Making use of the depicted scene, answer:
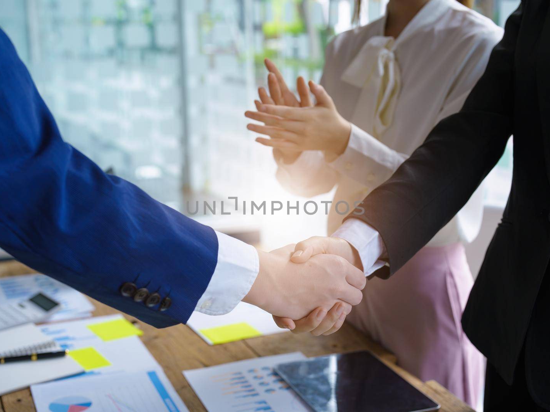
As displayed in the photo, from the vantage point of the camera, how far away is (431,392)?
113cm

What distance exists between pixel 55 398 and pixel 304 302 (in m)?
0.48

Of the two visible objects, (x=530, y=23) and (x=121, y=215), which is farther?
(x=530, y=23)

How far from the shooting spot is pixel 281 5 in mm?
3520

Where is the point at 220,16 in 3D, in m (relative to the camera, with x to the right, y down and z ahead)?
(-0.32, -1.10, 3.39)

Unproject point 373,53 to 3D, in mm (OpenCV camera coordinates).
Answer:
(258, -398, 1529)

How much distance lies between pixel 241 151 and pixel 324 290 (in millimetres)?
2514

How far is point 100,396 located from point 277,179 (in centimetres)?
80

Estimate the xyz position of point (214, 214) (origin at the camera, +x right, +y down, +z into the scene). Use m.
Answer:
(-0.34, 0.05, 3.30)

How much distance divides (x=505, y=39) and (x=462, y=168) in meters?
0.28

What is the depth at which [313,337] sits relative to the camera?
137cm

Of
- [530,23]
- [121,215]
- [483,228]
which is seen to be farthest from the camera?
[483,228]

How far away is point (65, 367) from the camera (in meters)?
1.17

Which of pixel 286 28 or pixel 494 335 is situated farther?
pixel 286 28

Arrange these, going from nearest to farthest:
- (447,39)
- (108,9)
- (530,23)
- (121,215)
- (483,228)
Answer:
(121,215) → (530,23) → (447,39) → (483,228) → (108,9)

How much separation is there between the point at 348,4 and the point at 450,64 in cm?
224

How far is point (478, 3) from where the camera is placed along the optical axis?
8.74 feet

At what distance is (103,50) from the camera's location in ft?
10.3

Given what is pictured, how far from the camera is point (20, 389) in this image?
1092 mm

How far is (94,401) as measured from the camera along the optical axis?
1.03 meters

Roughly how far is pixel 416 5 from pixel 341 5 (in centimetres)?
207

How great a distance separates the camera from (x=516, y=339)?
0.98m

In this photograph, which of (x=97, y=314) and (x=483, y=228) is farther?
(x=483, y=228)
